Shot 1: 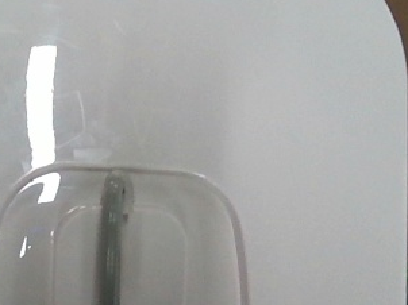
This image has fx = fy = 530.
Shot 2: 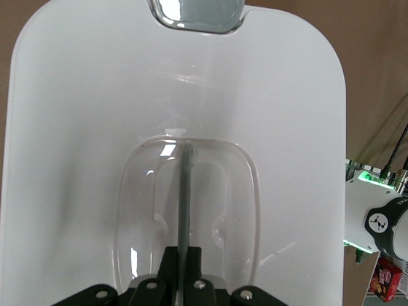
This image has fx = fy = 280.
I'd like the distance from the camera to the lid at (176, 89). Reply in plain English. The lid at (176, 89) appears at a camera distance of 7.5 inches.
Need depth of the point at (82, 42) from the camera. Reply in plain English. The image puts the point at (82, 42) at a depth of 6.8 inches.
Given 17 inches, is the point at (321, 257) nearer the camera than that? Yep
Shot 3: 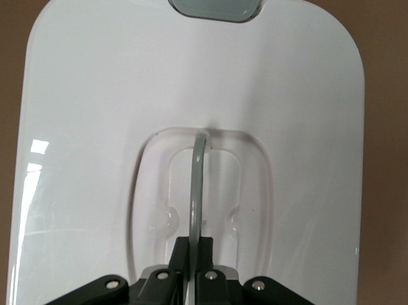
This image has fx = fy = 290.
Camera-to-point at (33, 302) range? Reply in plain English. From the lens, the point at (33, 302) is about 6.9 inches away.
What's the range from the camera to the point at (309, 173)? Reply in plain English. Along the camera's viewing axis, the point at (309, 173) is 8.1 inches out.
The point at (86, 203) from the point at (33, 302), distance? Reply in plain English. Measured point to point, the point at (86, 203) and the point at (33, 302) are 2.6 inches apart.
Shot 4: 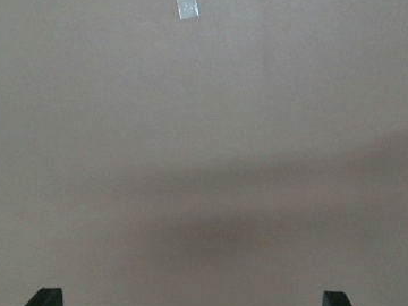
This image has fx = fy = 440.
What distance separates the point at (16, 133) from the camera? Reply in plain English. From the viewpoint of this photo, the point at (16, 133) is 23.8 inches away.
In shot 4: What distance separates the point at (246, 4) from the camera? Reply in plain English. Seen from the camera, the point at (246, 4) lies at a depth of 21.4 inches.
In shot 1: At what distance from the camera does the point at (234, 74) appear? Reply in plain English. From the lens, the point at (234, 74) is about 8.1 inches away.
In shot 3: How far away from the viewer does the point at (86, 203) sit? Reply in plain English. The distance from the camera to the point at (86, 203) comes out to 7.5 inches.
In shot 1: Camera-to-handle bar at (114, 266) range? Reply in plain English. The range from the camera to the handle bar at (114, 266) is 6.6 inches.
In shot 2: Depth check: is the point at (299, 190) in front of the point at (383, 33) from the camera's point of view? Yep
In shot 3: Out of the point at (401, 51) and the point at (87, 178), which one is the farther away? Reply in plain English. Between the point at (401, 51) and the point at (87, 178), the greater distance from the camera belongs to the point at (401, 51).
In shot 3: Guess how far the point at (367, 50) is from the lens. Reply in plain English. Relative to the camera, the point at (367, 50) sits at a depth of 15.8 inches.
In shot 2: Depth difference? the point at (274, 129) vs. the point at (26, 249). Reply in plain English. With the point at (26, 249) set to zero depth, the point at (274, 129) sits at 1.3 inches.
